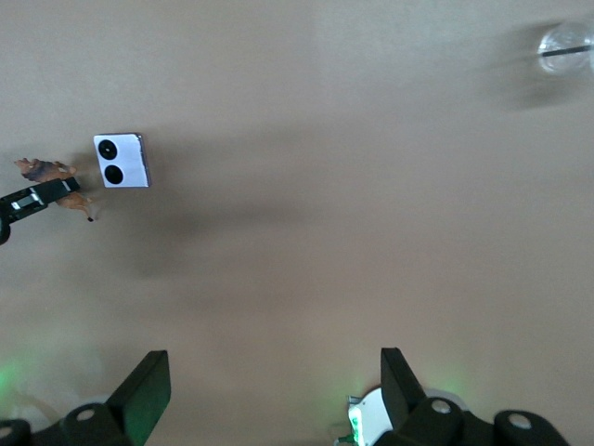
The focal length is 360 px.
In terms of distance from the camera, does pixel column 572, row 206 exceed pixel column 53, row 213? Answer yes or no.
No.
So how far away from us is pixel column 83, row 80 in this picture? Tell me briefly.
Pixel column 83, row 80 sits 53.5 cm from the camera.
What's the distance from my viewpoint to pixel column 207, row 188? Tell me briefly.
Along the camera's viewing axis, pixel column 207, row 188 is 57.9 cm out.
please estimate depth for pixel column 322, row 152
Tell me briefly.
Pixel column 322, row 152 appears at a camera distance of 53.6 cm.
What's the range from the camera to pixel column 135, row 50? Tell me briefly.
The camera sees pixel column 135, row 50 at a depth of 51.1 cm.
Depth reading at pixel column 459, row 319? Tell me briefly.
The estimated depth of pixel column 459, row 319 from the camera is 61.7 cm.
